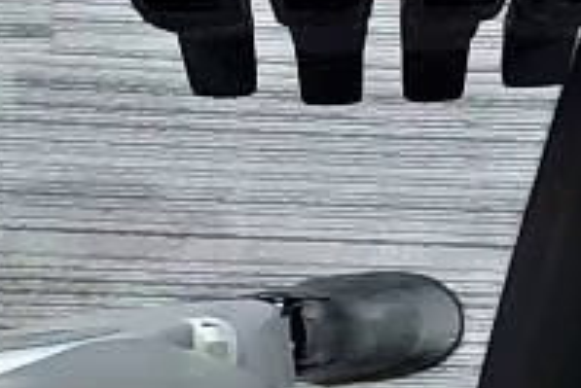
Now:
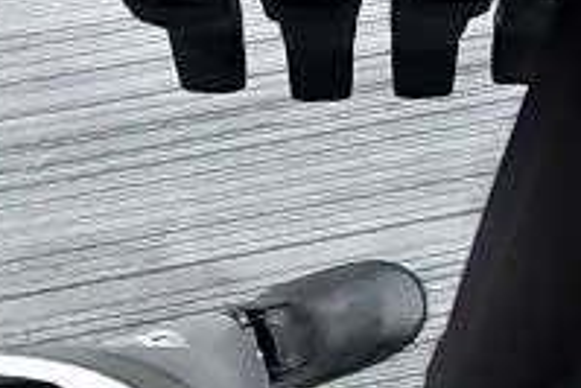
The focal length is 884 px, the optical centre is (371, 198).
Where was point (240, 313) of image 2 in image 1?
[278, 299]
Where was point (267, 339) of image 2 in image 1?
[300, 330]
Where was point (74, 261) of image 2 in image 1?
[125, 207]
